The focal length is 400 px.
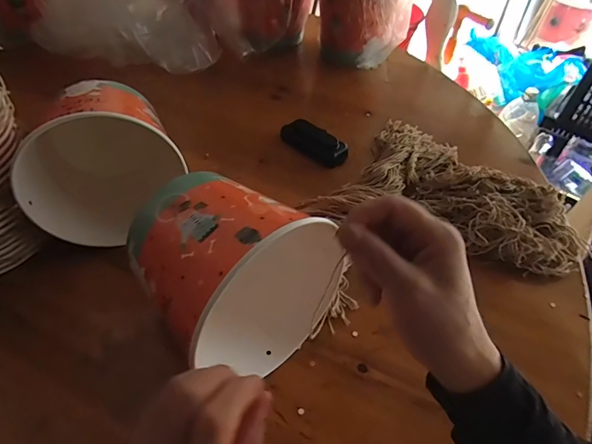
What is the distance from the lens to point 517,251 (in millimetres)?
454

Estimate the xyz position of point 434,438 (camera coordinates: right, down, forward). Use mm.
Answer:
(119, 185, 340)

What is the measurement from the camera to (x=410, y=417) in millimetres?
351

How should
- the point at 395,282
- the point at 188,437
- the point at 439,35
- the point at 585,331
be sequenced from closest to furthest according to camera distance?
the point at 188,437, the point at 395,282, the point at 585,331, the point at 439,35

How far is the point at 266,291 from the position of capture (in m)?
0.397

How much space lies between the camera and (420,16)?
4.284 feet

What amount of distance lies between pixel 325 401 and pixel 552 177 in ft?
4.648

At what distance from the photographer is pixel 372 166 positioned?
1.828 ft

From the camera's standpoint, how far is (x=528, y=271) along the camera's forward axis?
461 millimetres

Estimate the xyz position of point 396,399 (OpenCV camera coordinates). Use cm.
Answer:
(9.2, 16.1, 36.2)

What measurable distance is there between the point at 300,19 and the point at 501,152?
18.72 inches

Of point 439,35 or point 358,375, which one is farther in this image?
point 439,35

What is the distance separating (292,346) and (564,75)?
2013mm

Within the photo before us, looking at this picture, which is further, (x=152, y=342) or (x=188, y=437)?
(x=152, y=342)

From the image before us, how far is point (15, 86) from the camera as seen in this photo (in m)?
0.709

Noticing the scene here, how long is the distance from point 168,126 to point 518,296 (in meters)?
0.537

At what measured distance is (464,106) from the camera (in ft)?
2.359

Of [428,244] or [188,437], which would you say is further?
[428,244]

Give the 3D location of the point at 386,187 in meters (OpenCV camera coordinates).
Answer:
(0.116, -0.044, 0.510)

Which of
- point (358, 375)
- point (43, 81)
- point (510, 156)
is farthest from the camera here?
point (43, 81)

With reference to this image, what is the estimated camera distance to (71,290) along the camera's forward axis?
42.7 centimetres

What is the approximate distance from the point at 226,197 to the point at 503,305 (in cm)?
32.1

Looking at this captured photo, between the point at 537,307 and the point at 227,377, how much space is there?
36.7cm
